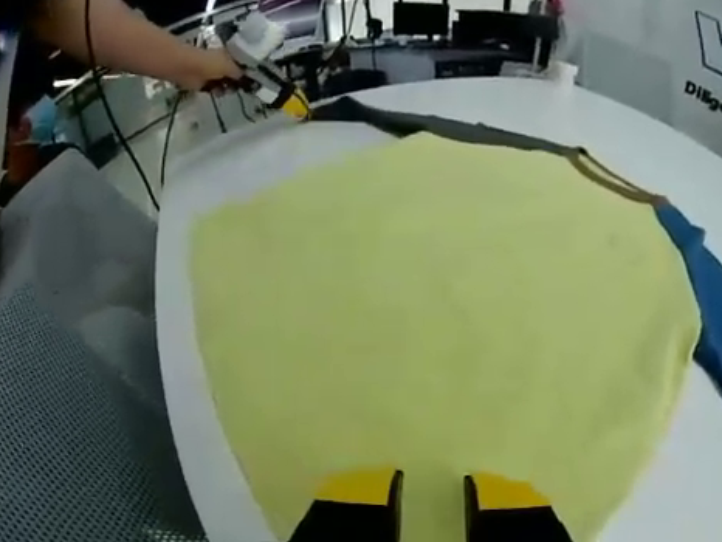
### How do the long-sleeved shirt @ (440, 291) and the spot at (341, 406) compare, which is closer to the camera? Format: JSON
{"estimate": "spot at (341, 406)"}

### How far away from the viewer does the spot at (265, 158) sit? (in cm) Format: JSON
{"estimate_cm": 40.0}

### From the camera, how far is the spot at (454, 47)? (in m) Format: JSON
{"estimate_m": 1.908}

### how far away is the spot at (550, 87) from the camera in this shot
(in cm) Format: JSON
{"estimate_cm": 71.1}

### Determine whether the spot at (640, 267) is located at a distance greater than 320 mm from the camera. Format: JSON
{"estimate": false}

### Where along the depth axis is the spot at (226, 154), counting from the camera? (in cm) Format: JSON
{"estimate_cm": 46.1}

